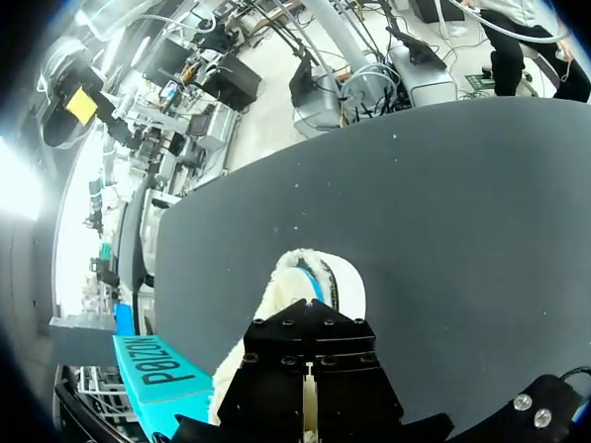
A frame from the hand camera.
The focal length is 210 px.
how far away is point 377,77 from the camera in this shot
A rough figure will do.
I'd estimate 72 cm.

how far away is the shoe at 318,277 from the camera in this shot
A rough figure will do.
I'd estimate 14 cm.

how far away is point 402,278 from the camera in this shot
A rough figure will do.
I'd estimate 16 cm.

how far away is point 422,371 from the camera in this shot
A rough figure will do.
I'd estimate 12 cm.

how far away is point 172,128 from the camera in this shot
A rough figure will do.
I'd estimate 167 cm.

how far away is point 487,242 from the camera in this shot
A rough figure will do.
I'd estimate 11 cm.

